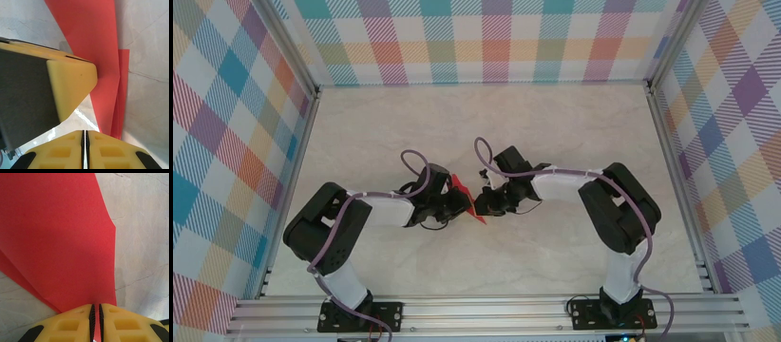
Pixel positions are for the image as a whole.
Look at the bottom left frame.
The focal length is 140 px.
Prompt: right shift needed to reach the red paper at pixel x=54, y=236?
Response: No.

